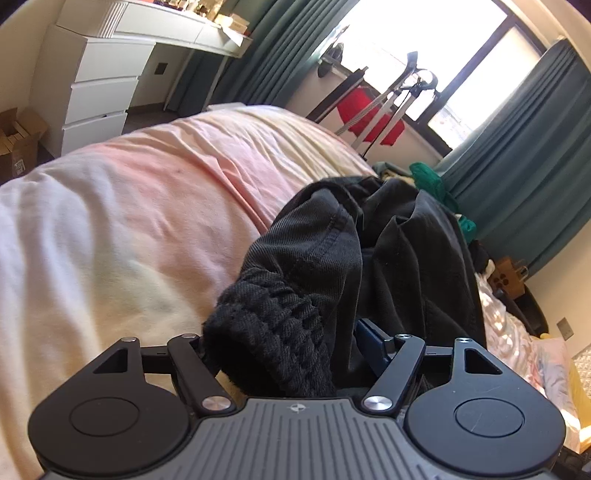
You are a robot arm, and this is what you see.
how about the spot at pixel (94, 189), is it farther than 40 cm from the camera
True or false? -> false
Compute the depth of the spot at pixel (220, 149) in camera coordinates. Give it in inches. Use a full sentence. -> The z-distance from the camera to the spot at pixel (220, 149) is 12.6 in.
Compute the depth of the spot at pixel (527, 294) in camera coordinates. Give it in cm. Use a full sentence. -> The spot at pixel (527, 294) appears at a camera distance of 156.6 cm.
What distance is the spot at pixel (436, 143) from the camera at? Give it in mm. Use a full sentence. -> Seen from the camera, the spot at pixel (436, 143) lies at a depth of 1621 mm.
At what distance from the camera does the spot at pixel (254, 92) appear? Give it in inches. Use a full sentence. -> The estimated depth of the spot at pixel (254, 92) from the camera is 61.9 in.
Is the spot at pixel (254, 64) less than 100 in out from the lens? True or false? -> true
